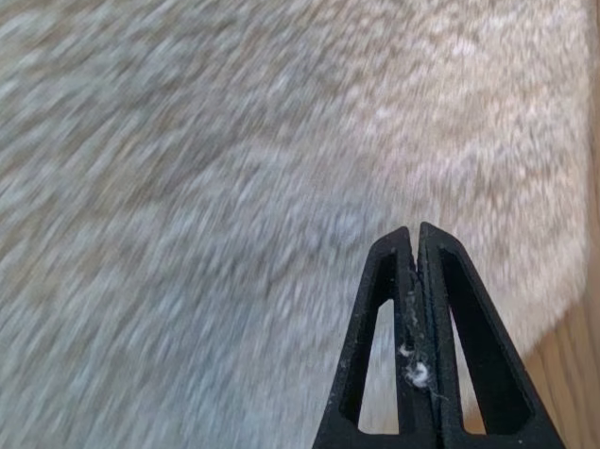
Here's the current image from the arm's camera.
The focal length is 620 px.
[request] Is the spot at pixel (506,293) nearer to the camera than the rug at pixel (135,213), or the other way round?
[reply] Closer: the rug at pixel (135,213)
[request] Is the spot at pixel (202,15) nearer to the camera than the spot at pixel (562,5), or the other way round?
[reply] Closer: the spot at pixel (202,15)
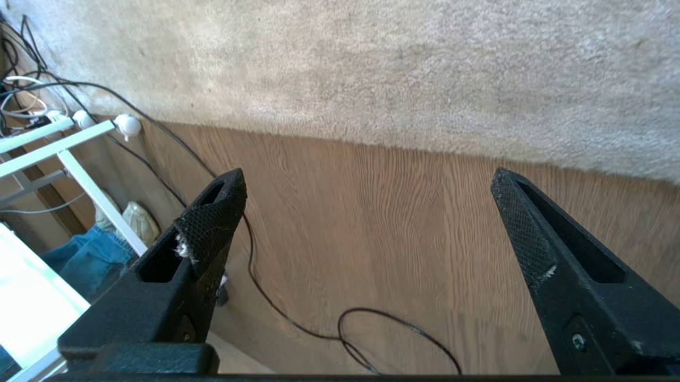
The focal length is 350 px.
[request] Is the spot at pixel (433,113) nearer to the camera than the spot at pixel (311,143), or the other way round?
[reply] Closer: the spot at pixel (433,113)
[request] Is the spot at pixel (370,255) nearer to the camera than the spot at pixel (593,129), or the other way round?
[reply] Closer: the spot at pixel (593,129)
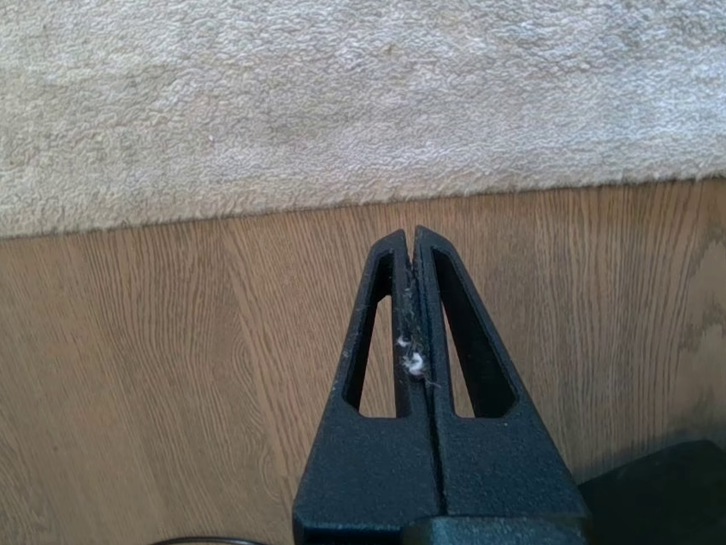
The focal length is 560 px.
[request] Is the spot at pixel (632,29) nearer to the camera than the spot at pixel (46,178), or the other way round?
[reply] Closer: the spot at pixel (632,29)
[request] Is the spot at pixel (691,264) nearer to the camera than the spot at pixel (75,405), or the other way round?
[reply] Closer: the spot at pixel (691,264)
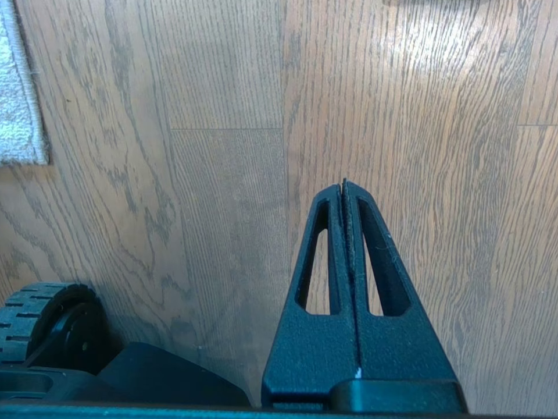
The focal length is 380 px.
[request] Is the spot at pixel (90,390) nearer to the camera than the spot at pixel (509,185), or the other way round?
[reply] Closer: the spot at pixel (90,390)
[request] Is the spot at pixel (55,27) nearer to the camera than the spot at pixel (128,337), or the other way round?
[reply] Closer: the spot at pixel (55,27)
